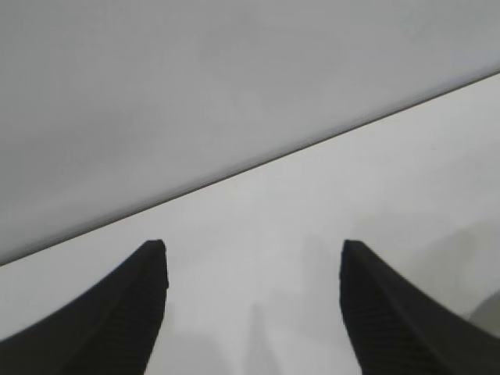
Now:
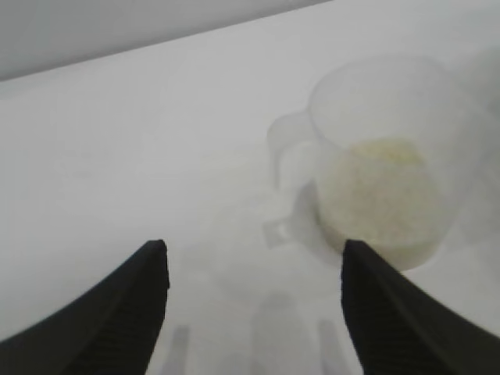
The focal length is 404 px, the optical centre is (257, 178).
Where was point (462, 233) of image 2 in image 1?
out of view
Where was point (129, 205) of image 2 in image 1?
out of view
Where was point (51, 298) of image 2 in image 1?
out of view
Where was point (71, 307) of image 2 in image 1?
on the gripper
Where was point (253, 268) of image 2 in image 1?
out of view
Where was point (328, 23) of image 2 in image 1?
[211, 234]
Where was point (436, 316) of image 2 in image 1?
on the gripper
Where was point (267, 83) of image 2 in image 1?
hidden
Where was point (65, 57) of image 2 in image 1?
out of view
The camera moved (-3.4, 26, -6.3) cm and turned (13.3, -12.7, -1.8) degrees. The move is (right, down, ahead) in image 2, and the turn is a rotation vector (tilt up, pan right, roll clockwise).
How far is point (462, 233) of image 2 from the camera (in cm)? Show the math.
Same point in image 1: out of view, so can't triangulate
Depth by eye ≈ 20.5 cm
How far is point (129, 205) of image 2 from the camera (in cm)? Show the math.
Same point in image 1: out of view, so can't triangulate
Depth by eye ≈ 24.1 cm
